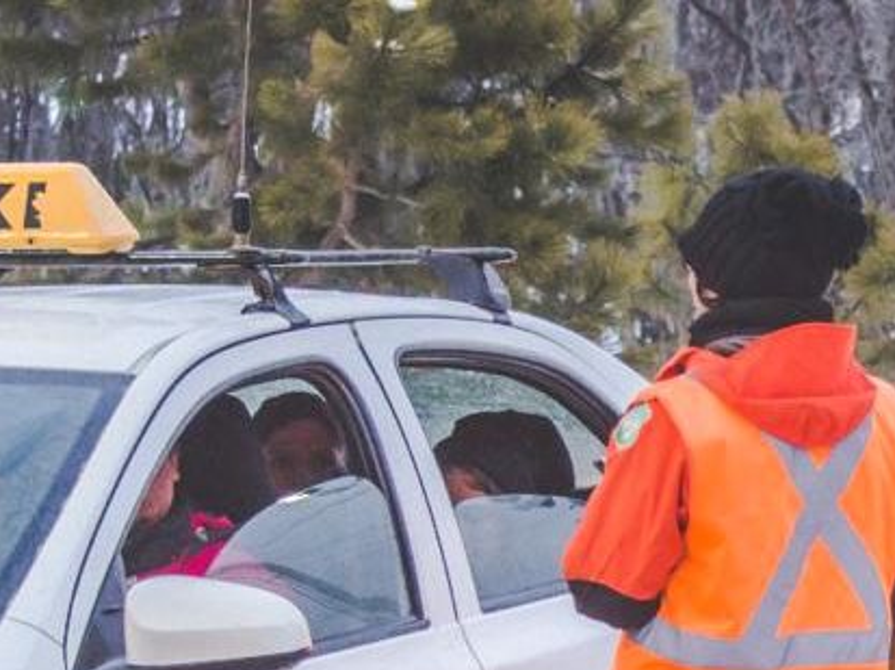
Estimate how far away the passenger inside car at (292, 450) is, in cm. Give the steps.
Edge pixels: (281, 393), (311, 486)
Actual span ≈ 17.8 cm
Span in pixels = √((311 - 281)² + (486 - 393)²) = 98 px
Focal length ≈ 5980 px
Depth = focal length × actual span / span in pixels = 5980 × 17.8 / 98 = 1086.2 cm
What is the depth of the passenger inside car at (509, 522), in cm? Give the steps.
Edge pixels: (488, 410), (542, 597)
Actual span ≈ 36.8 cm
Span in pixels = √((542 - 488)² + (597 - 410)²) = 195 px
Depth = focal length × actual span / span in pixels = 5980 × 36.8 / 195 = 1128.5 cm
